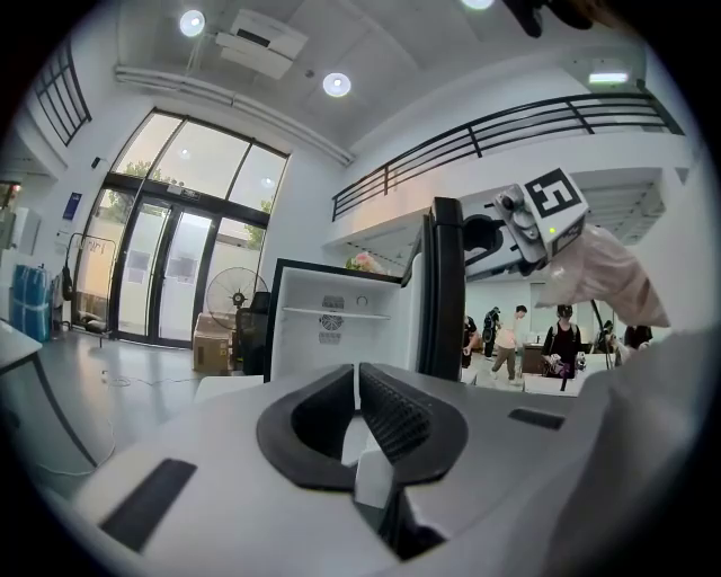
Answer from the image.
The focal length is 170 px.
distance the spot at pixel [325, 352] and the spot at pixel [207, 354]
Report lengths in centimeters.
About 228.3 cm apart.
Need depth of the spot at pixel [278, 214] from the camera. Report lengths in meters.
Close to 3.166 m.
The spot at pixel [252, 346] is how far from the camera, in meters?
1.100 m, roughly.
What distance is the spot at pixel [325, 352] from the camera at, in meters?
It's about 0.664 m away.
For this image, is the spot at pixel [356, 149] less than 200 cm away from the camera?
No
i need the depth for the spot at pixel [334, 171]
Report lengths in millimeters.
Looks like 4075 mm.
